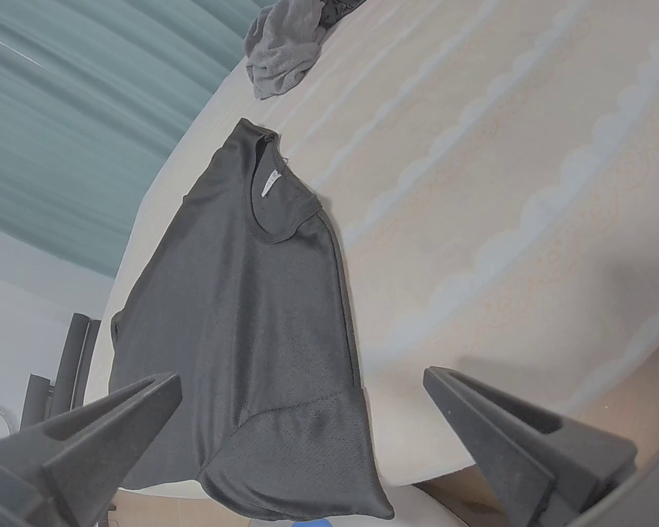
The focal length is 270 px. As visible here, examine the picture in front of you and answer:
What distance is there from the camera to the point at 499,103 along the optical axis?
13.5cm

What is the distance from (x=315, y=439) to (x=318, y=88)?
1.171 ft

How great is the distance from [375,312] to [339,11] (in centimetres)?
50.4

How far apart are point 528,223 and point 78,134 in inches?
83.87

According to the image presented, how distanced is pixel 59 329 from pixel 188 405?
249.2 cm

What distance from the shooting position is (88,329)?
169.7 centimetres

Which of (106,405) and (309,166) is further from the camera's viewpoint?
(309,166)

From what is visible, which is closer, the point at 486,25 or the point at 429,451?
the point at 429,451

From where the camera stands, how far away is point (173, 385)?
0.275 ft

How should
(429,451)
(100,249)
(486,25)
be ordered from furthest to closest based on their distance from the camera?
(100,249)
(486,25)
(429,451)

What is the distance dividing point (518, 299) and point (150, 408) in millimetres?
146

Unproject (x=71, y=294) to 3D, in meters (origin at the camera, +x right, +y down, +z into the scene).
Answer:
(-2.265, 0.330, 1.717)

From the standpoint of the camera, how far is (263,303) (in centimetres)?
21.2

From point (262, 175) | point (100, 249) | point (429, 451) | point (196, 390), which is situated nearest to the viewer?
point (429, 451)

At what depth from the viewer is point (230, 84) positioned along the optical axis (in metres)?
0.847

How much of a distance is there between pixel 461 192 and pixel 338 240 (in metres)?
0.086

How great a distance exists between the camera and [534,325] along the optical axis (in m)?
0.099

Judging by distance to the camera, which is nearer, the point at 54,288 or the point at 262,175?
the point at 262,175

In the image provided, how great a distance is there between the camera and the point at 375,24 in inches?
10.71

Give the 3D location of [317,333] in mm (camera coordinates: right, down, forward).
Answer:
(-7, 44, 166)

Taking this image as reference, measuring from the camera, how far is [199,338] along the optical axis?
0.857 feet

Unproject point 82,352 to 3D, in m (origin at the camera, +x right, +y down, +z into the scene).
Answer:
(-1.967, 0.780, 1.570)

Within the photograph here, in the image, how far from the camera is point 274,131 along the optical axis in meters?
0.335
